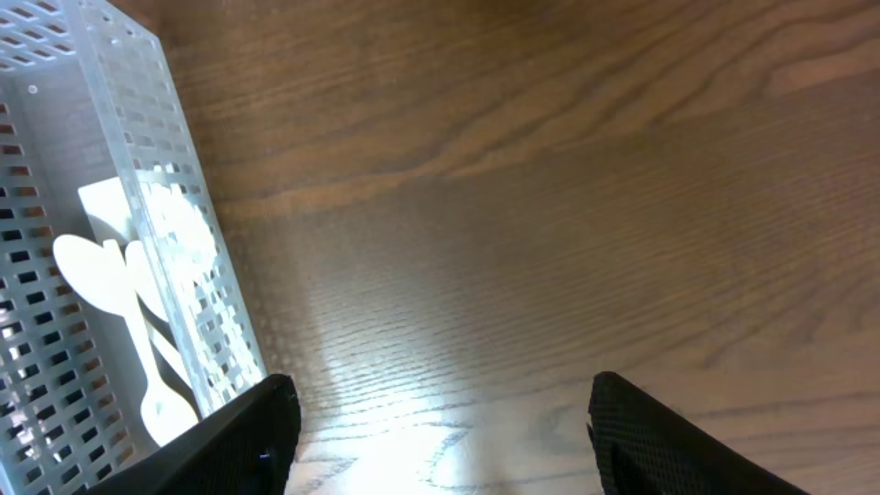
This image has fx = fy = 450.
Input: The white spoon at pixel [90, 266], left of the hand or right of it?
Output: Left
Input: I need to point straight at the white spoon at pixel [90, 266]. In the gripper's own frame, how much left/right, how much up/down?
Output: 229 mm to the left; 62 mm down
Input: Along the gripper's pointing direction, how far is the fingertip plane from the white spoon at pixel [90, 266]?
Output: 186 mm
